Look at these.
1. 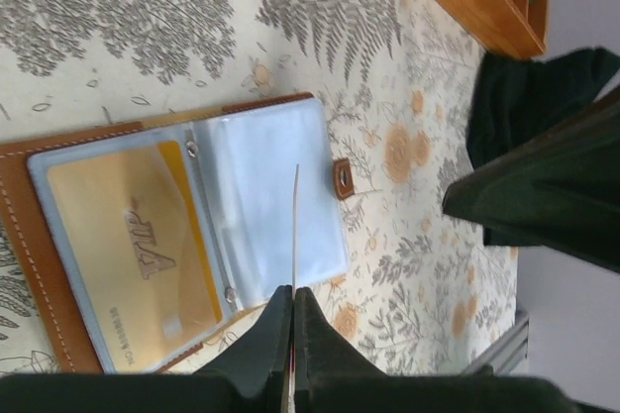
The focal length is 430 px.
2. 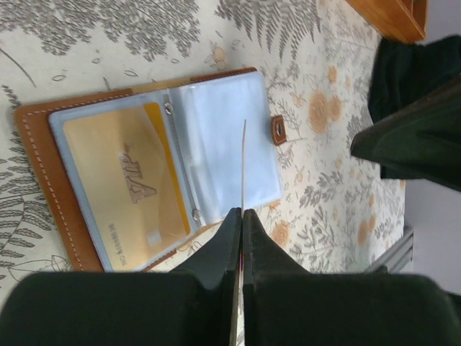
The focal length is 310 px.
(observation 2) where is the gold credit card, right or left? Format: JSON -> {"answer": "left"}
